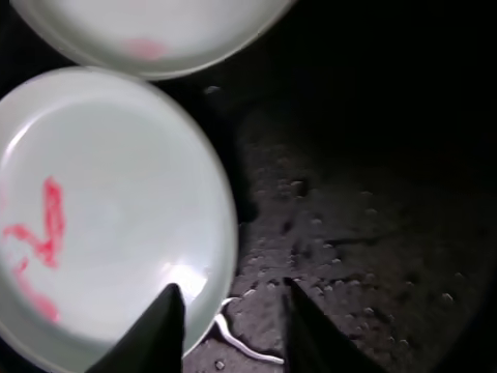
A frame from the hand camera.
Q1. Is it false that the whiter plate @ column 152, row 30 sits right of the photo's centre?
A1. yes

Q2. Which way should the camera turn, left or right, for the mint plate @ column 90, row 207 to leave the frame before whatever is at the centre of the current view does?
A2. right

